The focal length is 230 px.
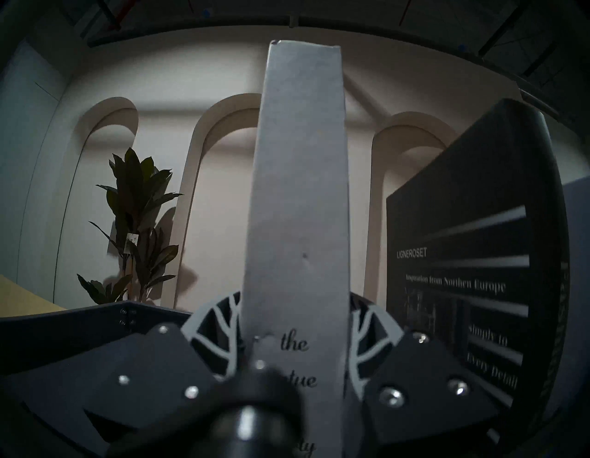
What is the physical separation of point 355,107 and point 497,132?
5.776ft

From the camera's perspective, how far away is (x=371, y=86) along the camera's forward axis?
1.603 m

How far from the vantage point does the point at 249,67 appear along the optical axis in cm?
164.7

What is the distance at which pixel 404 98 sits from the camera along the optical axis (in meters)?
1.584

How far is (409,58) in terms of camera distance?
1.648 meters

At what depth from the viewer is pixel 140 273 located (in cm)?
131.2

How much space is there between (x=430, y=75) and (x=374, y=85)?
0.547 meters

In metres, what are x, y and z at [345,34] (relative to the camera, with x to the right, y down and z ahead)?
(0.460, -1.682, 1.691)

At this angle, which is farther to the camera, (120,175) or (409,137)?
(409,137)

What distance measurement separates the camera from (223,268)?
1.607 metres

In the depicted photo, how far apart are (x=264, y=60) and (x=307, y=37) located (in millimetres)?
444

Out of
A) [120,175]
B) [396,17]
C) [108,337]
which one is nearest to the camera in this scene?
[108,337]

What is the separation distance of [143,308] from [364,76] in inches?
79.13

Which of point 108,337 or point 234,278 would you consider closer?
point 108,337

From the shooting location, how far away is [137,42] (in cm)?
173.3

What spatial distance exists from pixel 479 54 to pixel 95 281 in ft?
11.466

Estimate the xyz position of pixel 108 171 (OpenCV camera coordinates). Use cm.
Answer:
(-158.3, -50.4, 173.1)

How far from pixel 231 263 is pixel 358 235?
90.3 cm

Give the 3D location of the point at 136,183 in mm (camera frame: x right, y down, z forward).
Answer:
(-914, -273, 1227)

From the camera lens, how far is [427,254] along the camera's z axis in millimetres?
153

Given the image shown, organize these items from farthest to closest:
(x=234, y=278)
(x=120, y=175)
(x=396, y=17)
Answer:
(x=396, y=17), (x=234, y=278), (x=120, y=175)

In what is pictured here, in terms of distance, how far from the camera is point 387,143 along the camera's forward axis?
5.680 ft
